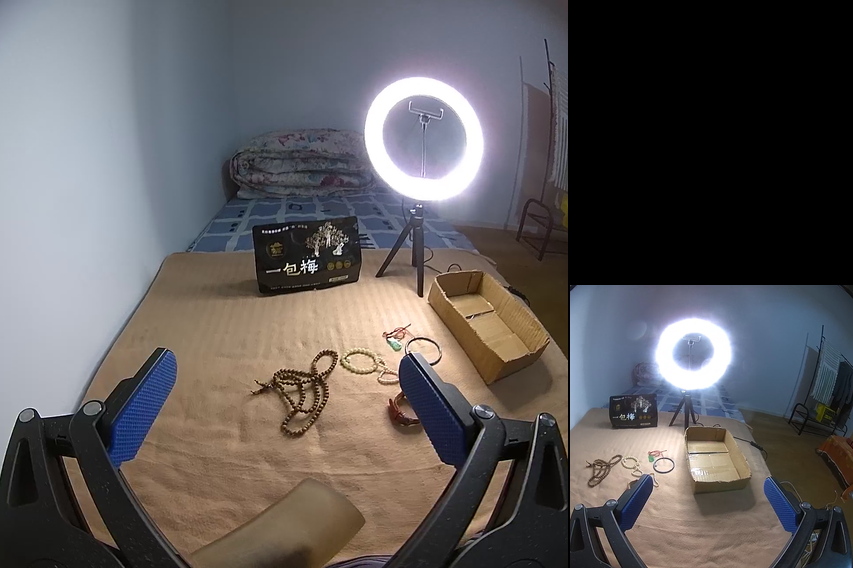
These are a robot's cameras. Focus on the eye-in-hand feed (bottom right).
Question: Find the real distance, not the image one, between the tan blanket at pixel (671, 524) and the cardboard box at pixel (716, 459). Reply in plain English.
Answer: My estimate is 27.4 centimeters.

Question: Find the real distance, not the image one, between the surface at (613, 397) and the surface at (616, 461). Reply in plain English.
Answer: My estimate is 30.6 centimeters.

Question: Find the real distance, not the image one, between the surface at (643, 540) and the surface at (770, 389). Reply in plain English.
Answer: My estimate is 213.1 centimeters.

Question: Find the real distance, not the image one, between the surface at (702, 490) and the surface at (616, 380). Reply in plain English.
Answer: My estimate is 108.8 centimeters.

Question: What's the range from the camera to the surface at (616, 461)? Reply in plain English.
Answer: 35.7 centimeters.

